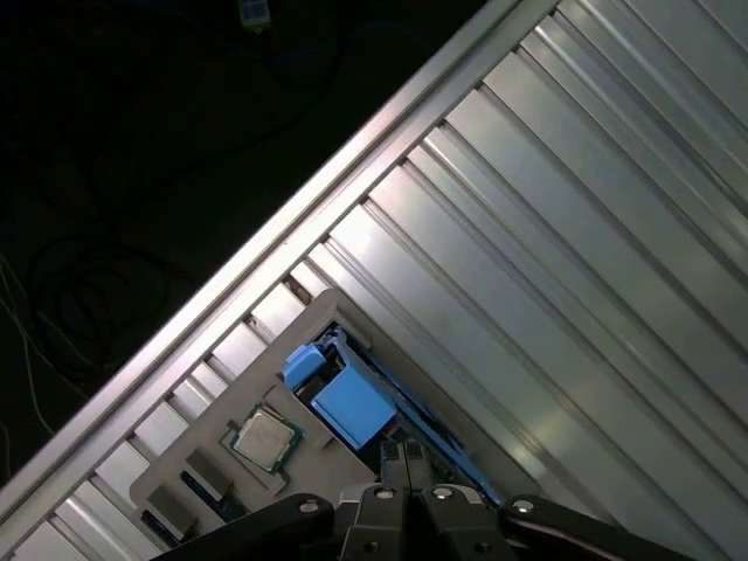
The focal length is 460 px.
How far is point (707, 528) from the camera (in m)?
0.34
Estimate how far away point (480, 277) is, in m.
0.34
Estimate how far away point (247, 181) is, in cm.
112.7
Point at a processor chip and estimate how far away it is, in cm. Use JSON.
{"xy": [265, 438], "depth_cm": 31.2}
